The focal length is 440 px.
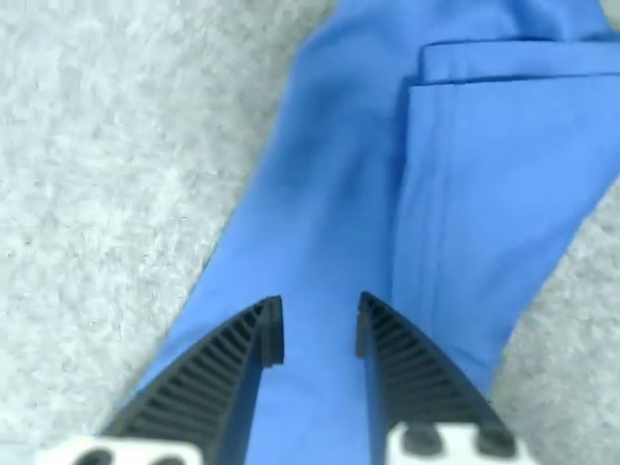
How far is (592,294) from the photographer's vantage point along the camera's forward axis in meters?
0.164

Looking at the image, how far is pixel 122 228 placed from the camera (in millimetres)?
193

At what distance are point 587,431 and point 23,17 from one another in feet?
0.924

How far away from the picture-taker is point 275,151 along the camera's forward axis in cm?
17.0

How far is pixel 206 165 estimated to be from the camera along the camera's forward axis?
182 mm

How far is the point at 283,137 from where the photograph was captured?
16.8 cm

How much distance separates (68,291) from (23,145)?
6.7 centimetres

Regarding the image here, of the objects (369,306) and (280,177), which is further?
(280,177)

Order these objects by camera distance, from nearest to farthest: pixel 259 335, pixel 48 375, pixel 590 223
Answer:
pixel 259 335 → pixel 590 223 → pixel 48 375

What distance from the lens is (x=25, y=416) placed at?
22.9 centimetres

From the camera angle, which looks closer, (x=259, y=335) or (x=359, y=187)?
(x=259, y=335)

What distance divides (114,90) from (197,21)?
0.044 meters

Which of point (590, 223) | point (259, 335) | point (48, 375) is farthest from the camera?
point (48, 375)

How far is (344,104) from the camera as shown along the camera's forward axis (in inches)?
6.31

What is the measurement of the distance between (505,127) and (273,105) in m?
0.084

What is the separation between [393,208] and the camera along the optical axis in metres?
0.166

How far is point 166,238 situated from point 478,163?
12.9 cm

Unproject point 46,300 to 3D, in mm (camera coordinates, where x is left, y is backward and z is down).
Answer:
(120, -209, 34)

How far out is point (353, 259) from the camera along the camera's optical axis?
0.567ft

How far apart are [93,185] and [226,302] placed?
3.01 inches

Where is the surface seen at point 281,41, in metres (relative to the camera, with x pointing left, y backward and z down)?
(0.008, -0.167, -0.071)

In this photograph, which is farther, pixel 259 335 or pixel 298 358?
pixel 298 358

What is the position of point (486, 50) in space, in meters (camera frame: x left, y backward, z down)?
(-0.062, -0.148, -0.059)
